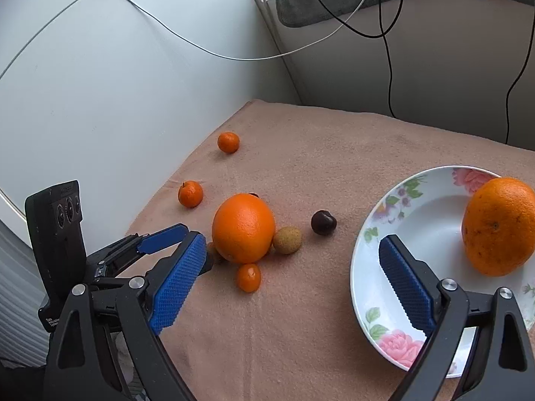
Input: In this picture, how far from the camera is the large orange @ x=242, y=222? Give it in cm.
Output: 20.4
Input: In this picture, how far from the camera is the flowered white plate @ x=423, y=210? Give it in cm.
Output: 18.0
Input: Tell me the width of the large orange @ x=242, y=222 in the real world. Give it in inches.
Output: 2.4
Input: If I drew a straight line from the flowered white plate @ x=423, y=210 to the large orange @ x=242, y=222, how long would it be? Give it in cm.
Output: 16.5
